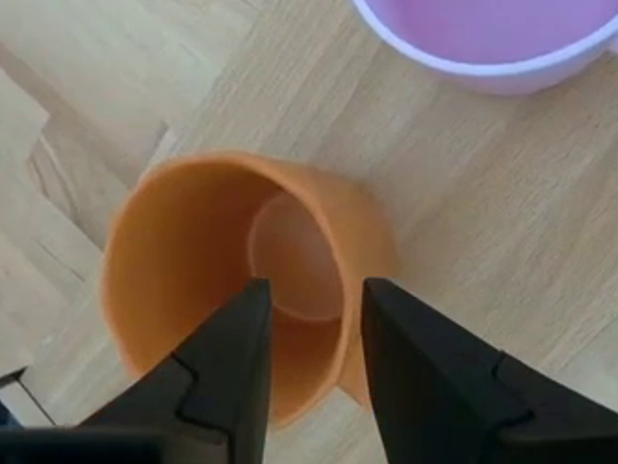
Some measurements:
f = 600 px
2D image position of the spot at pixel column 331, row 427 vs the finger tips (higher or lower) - lower
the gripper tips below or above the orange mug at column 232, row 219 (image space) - below
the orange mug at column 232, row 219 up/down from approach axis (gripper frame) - 0.04 m down
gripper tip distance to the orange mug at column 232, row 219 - 0.15 m
